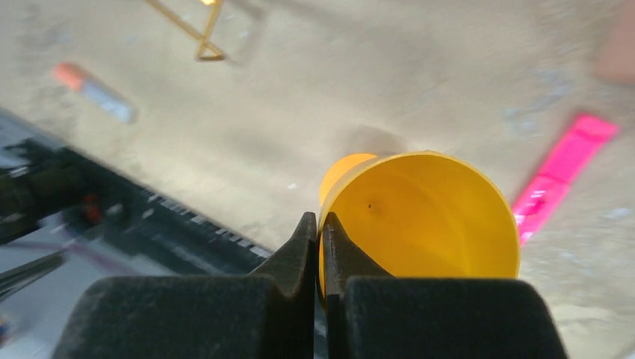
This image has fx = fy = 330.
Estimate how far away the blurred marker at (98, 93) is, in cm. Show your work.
Real size: about 12.0 cm
Edge pixels: (57, 66), (135, 118)
Size in the image = sqrt((135 - 57)^2 + (118 - 66)^2) = 94 px
Distance = focal length * real size / size in the image = 330 * 12.0 / 94 = 42.1 cm
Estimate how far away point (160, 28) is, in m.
0.35
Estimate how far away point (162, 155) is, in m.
0.41
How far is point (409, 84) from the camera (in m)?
0.29
